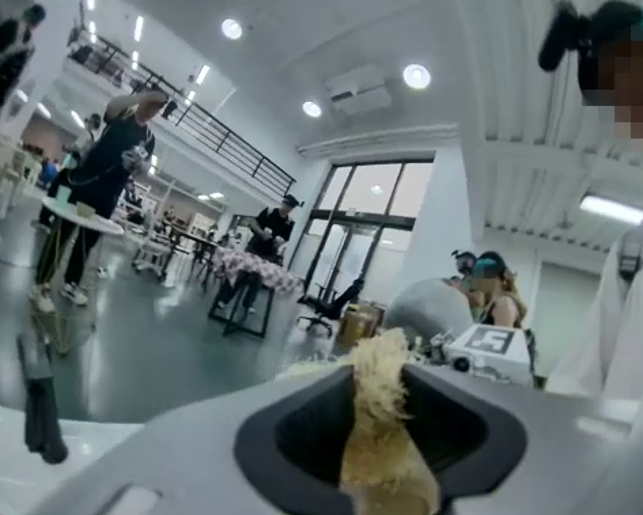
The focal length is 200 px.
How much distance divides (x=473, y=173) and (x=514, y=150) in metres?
0.51

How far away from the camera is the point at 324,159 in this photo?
6435 millimetres

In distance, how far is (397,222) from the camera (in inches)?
176.54

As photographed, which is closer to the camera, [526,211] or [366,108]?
[526,211]

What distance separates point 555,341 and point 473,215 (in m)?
2.38

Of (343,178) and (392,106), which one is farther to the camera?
(343,178)

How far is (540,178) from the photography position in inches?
55.08

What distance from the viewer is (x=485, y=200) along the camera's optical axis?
2169mm

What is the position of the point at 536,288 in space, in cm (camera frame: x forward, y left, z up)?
(203.0, -320.5, -46.6)

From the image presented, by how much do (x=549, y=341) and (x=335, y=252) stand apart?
4.97m

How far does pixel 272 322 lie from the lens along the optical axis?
121.03 inches

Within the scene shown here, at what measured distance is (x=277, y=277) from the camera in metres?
2.07

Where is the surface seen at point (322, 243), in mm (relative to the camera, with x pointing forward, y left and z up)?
(5813, -32, 385)

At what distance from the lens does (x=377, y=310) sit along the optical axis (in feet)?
11.62

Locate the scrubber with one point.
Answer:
(381,473)

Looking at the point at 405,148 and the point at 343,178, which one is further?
the point at 343,178

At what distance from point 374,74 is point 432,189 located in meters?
2.95

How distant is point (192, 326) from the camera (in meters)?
1.86
